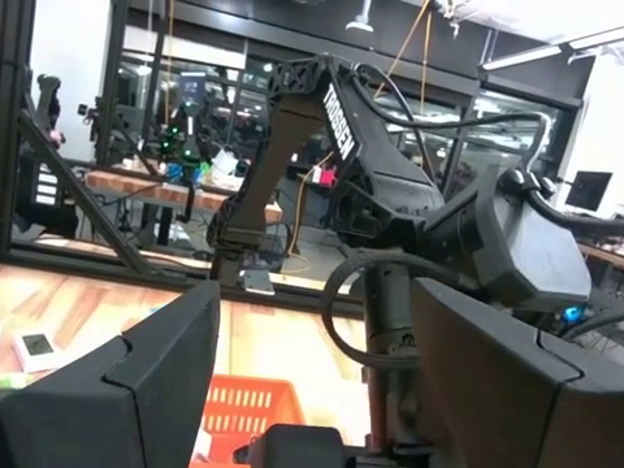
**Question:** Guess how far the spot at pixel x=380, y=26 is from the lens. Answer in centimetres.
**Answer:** Close to 417.4 cm.

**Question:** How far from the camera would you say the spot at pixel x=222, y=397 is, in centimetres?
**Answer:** Looks like 38.3 cm.

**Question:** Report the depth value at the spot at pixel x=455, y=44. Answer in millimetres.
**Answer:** About 4380 mm from the camera.

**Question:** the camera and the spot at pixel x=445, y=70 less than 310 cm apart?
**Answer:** No.

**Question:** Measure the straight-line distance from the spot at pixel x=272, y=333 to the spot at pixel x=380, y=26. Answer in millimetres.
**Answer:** Estimated: 4231 mm.

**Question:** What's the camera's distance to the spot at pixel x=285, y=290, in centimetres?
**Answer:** Roughly 76.1 cm.

